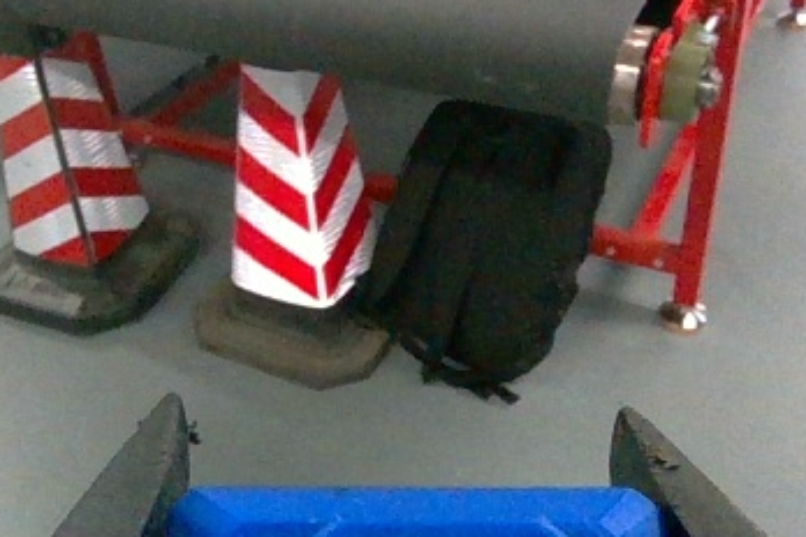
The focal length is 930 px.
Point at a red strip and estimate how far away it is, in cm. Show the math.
Location: (253, 174)
Endpoints: (237, 162), (309, 217)
Size in the image = sqrt((309 - 237)**2 + (217 - 162)**2) = 91 px
Actual size ~ 14.8 cm
Depth = focal length * actual size / size in the image = 930 * 14.8 / 91 = 151.3 cm
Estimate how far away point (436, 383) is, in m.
1.541
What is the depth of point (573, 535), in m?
0.072
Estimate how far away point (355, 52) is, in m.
0.894
